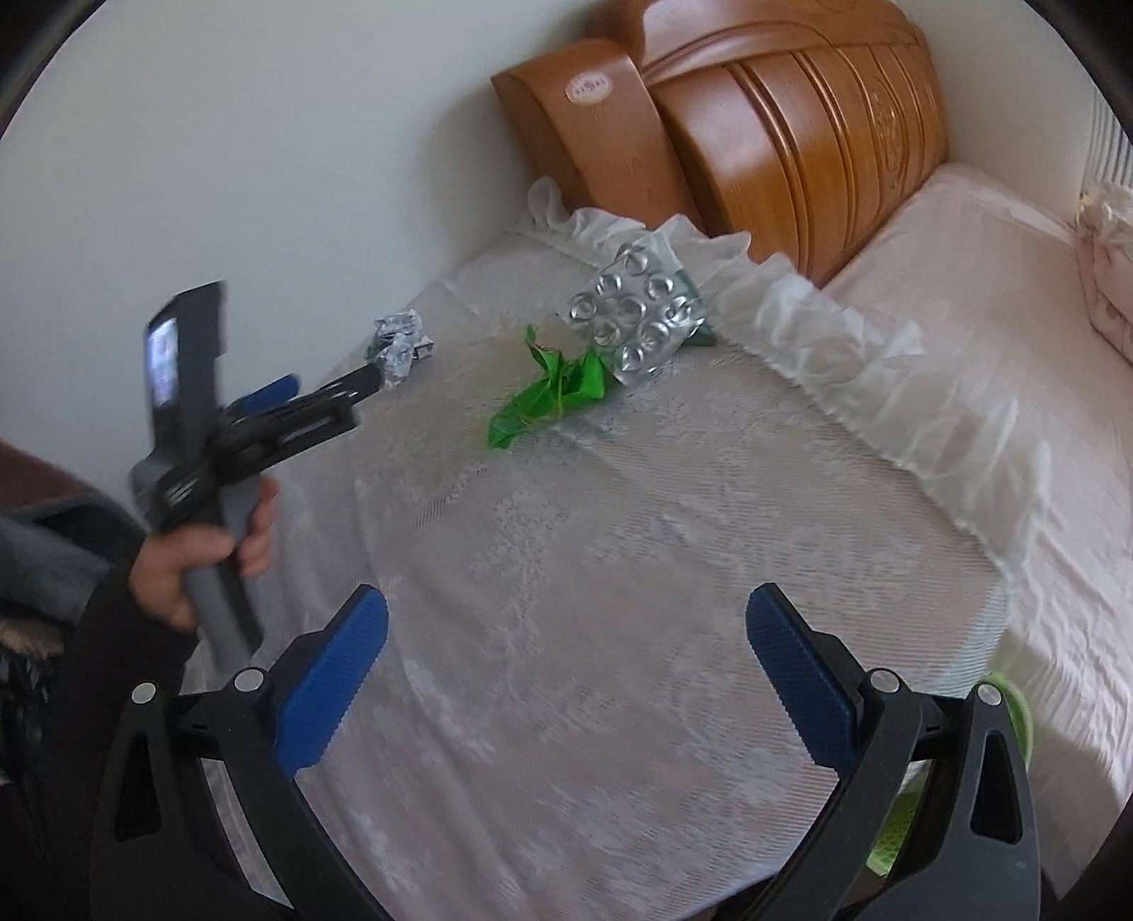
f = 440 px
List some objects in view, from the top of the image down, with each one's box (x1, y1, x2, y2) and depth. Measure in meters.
- clear plastic blister pack: [564, 233, 705, 387]; 0.251 m
- green plastic wrapper: [486, 326, 616, 448]; 0.268 m

